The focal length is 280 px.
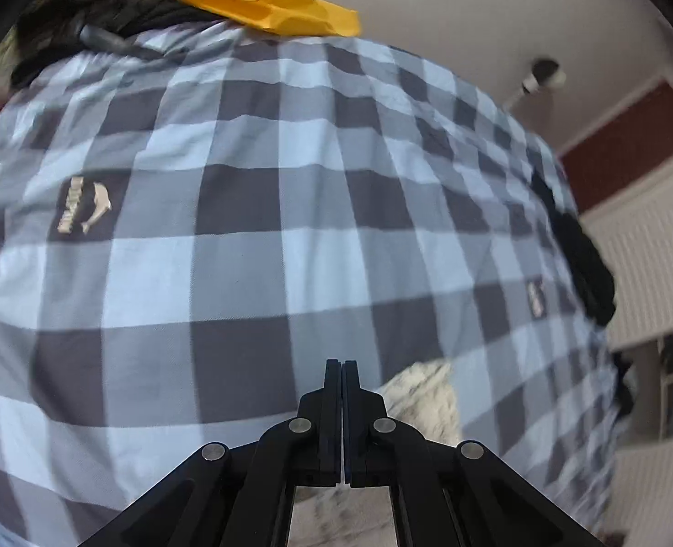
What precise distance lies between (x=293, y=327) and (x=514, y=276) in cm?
36.5

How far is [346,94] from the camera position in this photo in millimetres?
370

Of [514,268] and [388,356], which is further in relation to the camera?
[514,268]

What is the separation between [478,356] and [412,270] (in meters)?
0.137

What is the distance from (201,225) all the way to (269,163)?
0.103 m

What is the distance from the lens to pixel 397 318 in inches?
10.73

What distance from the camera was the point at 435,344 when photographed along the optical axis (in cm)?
28.1

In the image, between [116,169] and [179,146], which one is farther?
[179,146]

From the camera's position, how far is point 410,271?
0.983 feet

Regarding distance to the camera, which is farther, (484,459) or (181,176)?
(181,176)

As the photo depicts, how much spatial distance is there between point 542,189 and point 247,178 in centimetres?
74.4

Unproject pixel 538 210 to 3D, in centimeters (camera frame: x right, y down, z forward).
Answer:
(49.7, -16.6, 55.6)

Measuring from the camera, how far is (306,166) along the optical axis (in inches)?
11.62

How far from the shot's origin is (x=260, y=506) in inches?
1.69

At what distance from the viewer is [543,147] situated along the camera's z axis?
68.7 centimetres

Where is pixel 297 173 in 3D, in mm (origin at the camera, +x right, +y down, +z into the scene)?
(-42, -108, 288)

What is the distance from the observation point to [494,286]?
35.4cm

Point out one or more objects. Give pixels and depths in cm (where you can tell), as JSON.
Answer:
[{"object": "cream cloth", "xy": [422, 401]}, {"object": "checked sheet", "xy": [244, 204], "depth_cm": 25.2}, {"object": "black garment", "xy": [583, 260]}]
